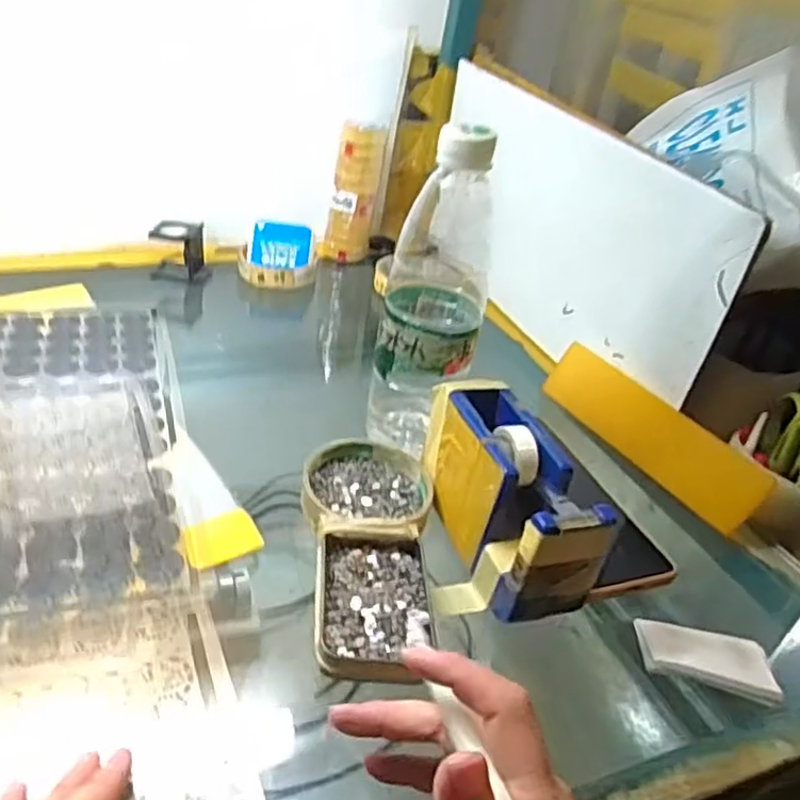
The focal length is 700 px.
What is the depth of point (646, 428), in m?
0.520
